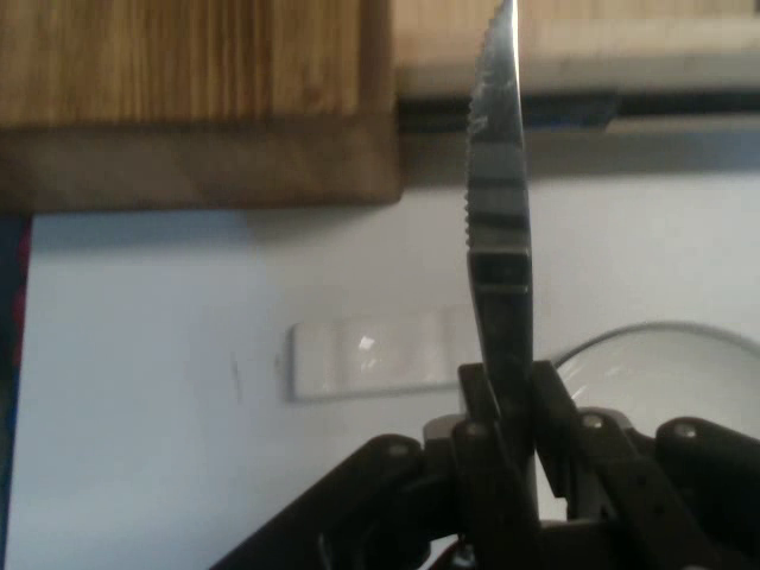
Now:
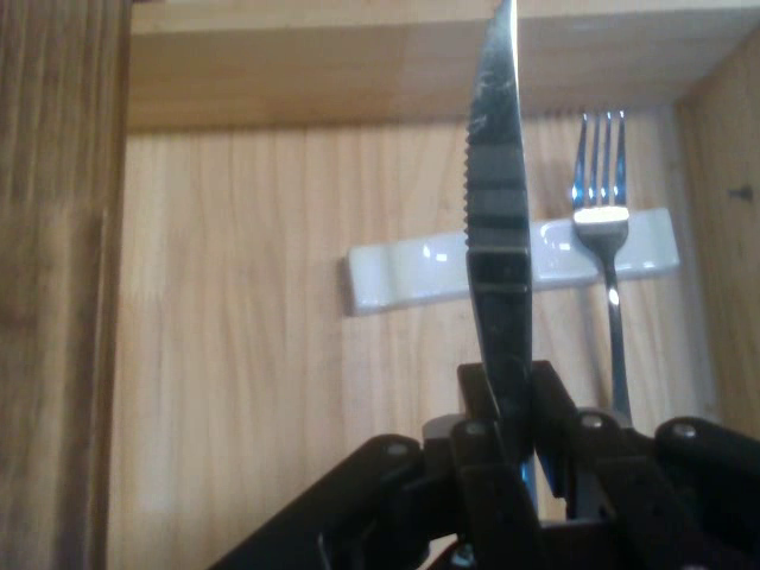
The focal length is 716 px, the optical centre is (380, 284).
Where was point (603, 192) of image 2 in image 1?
out of view
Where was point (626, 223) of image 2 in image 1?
out of view
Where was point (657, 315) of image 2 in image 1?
out of view
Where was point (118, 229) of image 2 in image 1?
out of view
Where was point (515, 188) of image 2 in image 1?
moved
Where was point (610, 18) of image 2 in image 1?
out of view
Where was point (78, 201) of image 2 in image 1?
out of view
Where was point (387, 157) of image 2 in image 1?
out of view
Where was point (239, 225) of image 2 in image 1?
out of view
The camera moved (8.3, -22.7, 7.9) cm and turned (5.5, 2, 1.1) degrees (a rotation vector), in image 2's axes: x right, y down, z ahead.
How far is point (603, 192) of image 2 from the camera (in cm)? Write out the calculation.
In image 1: out of view, so can't triangulate
Depth by eye ≈ 36.1 cm
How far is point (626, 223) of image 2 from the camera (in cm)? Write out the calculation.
In image 1: out of view, so can't triangulate
Depth by eye ≈ 35.7 cm
